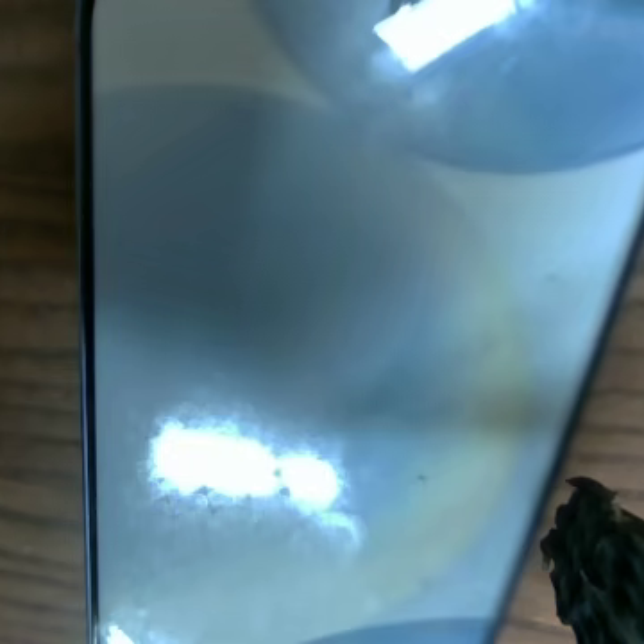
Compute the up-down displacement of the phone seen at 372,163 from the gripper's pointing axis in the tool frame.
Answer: 5.6 centimeters up
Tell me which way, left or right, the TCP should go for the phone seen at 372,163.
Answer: Right
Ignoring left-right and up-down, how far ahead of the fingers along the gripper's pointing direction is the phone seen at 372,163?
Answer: About 1.2 centimeters
